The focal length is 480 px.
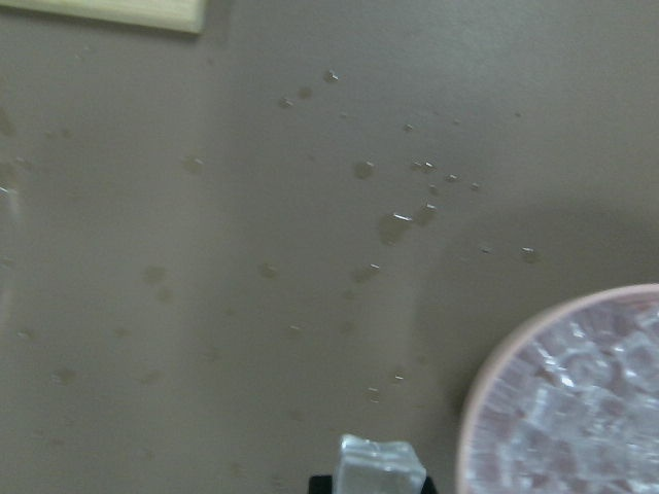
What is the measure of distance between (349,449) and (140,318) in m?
0.23

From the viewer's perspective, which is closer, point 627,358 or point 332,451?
point 627,358

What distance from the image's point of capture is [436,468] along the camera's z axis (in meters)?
0.32

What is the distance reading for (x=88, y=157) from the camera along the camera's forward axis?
1.141ft

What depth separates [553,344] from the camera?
10.13 inches

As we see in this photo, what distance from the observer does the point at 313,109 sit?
0.33 metres

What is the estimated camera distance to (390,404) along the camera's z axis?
32.7cm

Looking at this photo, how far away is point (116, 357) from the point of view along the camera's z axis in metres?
0.34

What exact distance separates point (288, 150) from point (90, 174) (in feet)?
0.48

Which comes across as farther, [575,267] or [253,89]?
[253,89]

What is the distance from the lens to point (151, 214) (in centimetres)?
34.3

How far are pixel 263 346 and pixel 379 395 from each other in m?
0.09

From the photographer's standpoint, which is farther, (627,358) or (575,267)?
(575,267)

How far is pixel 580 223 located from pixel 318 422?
0.730 feet

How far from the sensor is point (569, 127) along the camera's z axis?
12.49 inches

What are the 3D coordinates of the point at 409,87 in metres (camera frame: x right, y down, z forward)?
(0.054, -0.108, 0.327)

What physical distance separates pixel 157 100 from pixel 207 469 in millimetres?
267

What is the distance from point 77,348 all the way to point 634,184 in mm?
404

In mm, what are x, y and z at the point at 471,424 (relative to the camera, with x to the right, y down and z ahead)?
(68, 86, 229)

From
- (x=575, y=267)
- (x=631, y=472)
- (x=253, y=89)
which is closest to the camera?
(x=631, y=472)

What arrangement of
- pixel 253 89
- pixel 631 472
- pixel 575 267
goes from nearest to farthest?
1. pixel 631 472
2. pixel 575 267
3. pixel 253 89

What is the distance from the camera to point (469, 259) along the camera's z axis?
0.32 m

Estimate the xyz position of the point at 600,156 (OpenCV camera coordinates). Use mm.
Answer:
(179, -59, 315)
